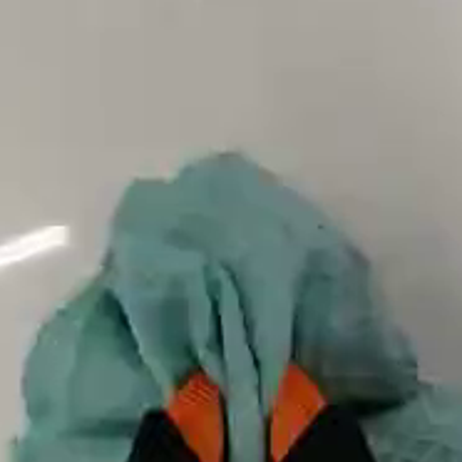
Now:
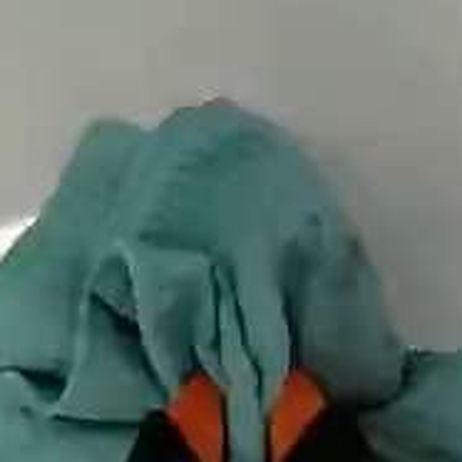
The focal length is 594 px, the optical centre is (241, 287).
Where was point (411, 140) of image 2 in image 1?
out of view
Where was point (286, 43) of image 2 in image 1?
out of view
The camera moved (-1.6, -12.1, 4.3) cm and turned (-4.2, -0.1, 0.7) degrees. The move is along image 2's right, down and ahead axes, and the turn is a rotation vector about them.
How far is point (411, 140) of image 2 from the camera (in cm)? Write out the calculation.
Match in image 1: out of view, so can't triangulate
Depth by eye: about 21.3 cm
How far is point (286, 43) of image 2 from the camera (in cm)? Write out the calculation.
Match in image 1: out of view, so can't triangulate
Depth by eye: about 22.6 cm
